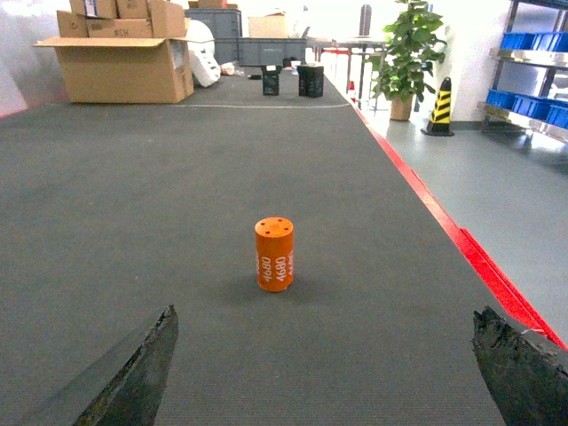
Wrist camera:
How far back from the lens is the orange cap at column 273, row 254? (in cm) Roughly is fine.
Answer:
40 cm
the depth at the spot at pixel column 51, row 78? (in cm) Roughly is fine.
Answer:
154 cm
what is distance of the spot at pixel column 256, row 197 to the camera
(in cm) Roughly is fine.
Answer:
68 cm
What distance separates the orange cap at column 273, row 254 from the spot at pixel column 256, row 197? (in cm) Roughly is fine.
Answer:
29 cm
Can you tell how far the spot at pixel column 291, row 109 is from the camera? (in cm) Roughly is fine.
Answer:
138 cm
